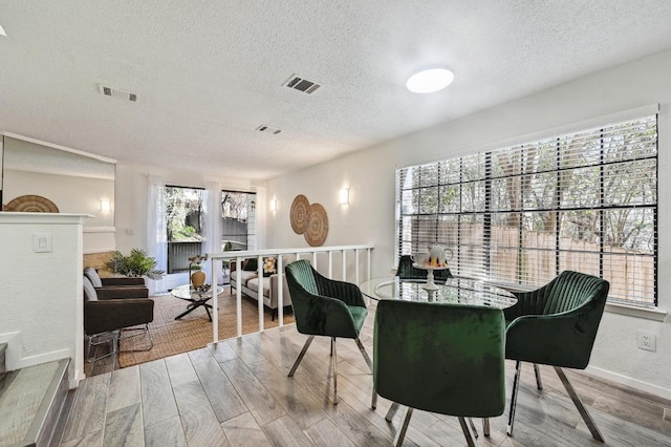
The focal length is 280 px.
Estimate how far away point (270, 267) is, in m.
5.008
